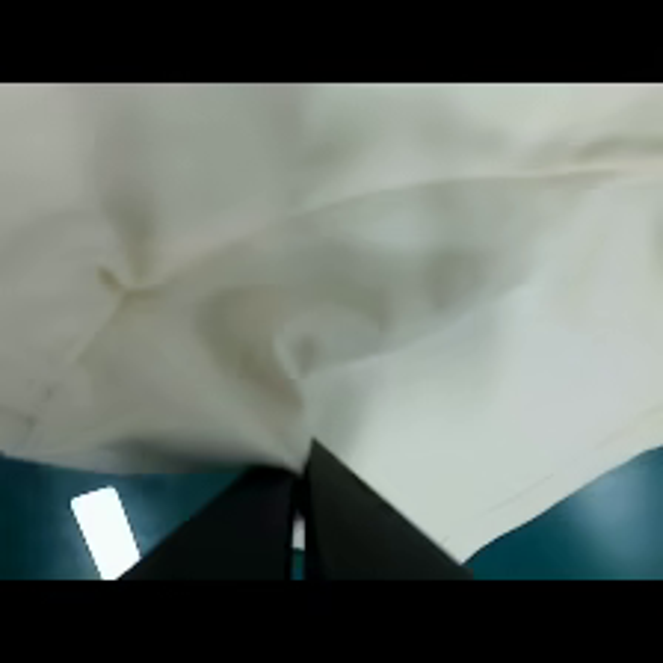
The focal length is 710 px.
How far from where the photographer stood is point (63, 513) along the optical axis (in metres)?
0.180

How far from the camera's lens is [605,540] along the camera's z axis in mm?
262

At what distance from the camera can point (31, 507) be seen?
6.93 inches

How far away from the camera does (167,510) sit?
0.619 ft

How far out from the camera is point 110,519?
185 mm

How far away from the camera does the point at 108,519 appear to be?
0.607 ft

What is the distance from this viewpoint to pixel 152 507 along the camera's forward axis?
187 millimetres

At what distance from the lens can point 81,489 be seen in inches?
7.00

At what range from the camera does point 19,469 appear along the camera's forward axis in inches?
6.63
